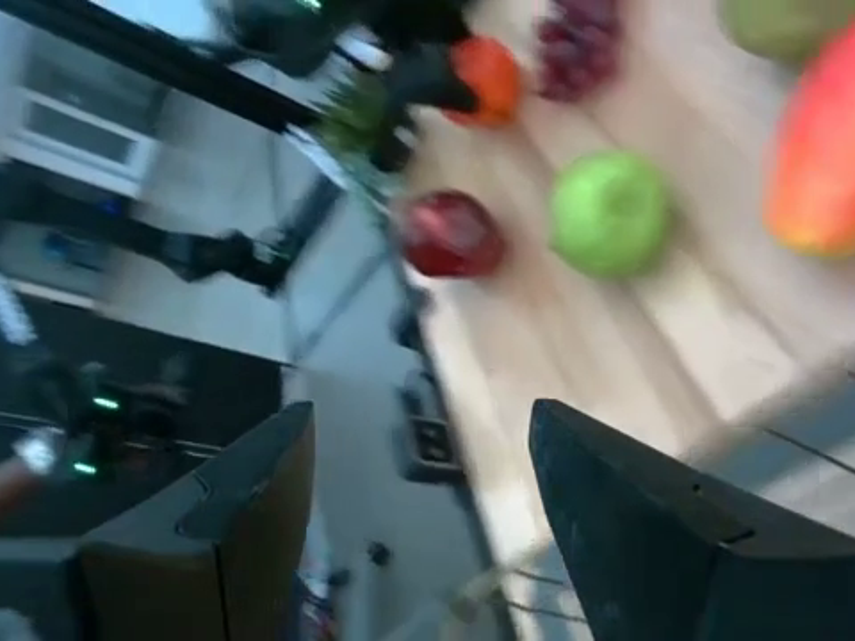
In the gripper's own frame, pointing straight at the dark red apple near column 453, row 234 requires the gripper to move down.
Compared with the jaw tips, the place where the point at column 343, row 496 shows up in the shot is lower.
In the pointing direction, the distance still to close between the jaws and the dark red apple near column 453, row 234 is 0.35 m.
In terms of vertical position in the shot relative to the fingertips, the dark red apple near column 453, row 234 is further up.
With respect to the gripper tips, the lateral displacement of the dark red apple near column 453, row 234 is 0.06 m right.
